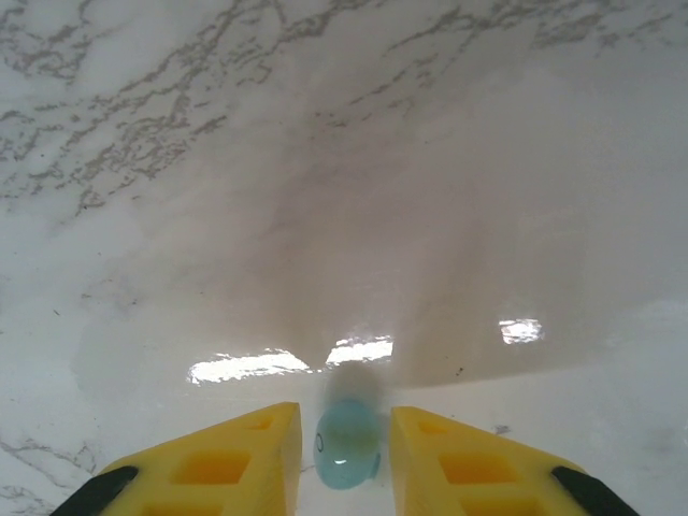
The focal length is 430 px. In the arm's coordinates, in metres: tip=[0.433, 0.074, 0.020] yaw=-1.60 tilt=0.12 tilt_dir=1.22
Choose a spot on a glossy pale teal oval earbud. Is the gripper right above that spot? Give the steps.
Glossy pale teal oval earbud: at (347, 434)
Spot straight below the gripper: (348, 405)
Offset right in the picture ≈ 0.000 m
Offset up in the picture ≈ -0.005 m
Picture right, in the arm's axes = (cos(yaw), sin(yaw)) = (cos(-1.60), sin(-1.60)) = (-0.029, -1.000)
Picture up, in the arm's axes = (-sin(yaw), cos(yaw)) = (1.000, -0.029)
Move = offset right × picture right + offset up × picture up = 0.000 × (-0.029, -1.000) + (-0.005) × (1.000, -0.029) = (-0.005, 0.000) m
Goal = tip + move = (0.433, 0.074) + (-0.005, 0.000) = (0.428, 0.074) m
Length of the move = √((-0.005)² + 0.000²) = 0.005 m
Lined up (within 0.02 m)? 0.005 < 0.02, so yes
